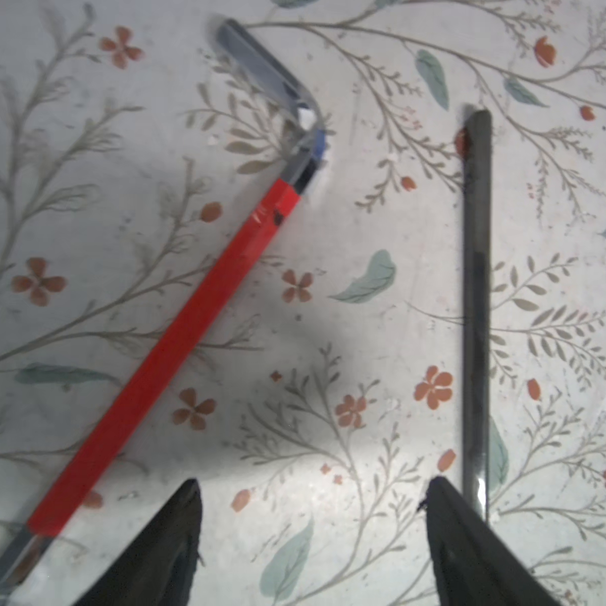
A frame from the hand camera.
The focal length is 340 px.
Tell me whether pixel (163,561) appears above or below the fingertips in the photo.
below
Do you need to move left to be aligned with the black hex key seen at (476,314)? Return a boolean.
false
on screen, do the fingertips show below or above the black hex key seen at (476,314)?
below
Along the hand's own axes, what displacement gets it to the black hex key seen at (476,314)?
right: 2.6 inches; up: 0.9 inches; forward: 2.2 inches
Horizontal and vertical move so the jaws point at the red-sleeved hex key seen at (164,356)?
left: 1.8 inches; up: 1.0 inches
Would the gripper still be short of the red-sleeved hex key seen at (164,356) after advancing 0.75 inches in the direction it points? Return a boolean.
true
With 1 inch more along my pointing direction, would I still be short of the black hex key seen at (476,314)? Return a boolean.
true
